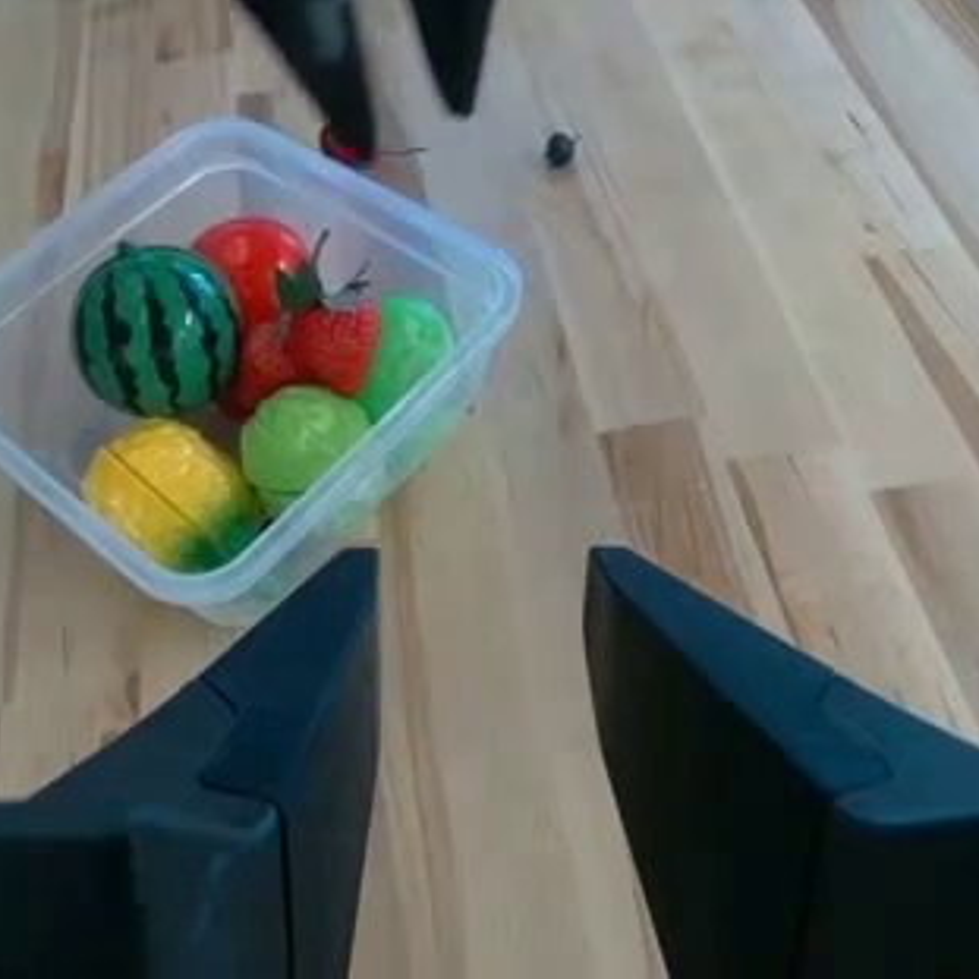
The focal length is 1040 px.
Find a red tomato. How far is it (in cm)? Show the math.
Position in the image: (250, 243)
Edge pixels: (229, 282), (299, 239)
Apparent span = sqrt((299 - 229)**2 + (282 - 239)**2) = 82 px
True span ~ 3.3 cm
Distance from the camera = focal length * true span / apparent span = 1040 * 3.3 / 82 = 41.9 cm
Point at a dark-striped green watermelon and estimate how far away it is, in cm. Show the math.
Position in the image: (152, 313)
Edge pixels: (155, 247), (155, 413)
Apparent span = 413 - 247 = 166 px
True span ~ 6.1 cm
Distance from the camera = focal length * true span / apparent span = 1040 * 6.1 / 166 = 38.2 cm
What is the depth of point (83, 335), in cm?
37.4
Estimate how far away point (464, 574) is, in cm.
37.4
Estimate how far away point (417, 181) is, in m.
0.510
